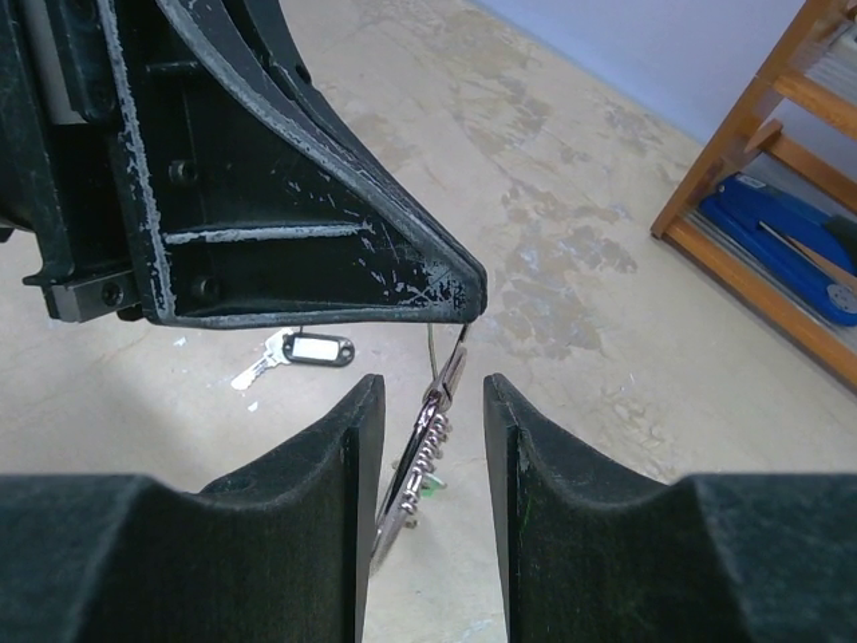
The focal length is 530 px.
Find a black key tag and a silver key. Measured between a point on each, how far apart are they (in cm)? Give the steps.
Black key tag: pixel (301, 347), depth ~ 36.0 cm
Silver key: pixel (272, 358), depth ~ 35.6 cm
Difference across the image ~ 2.0 cm
Depth difference = 36.0 - 35.6 = 0.4 cm
Total distance = sqrt(difference across the image**2 + depth difference**2) = sqrt(2.0**2 + 0.4**2) = 2.0 cm
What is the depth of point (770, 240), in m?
0.432
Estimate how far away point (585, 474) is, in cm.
7.8
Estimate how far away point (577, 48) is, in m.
0.573
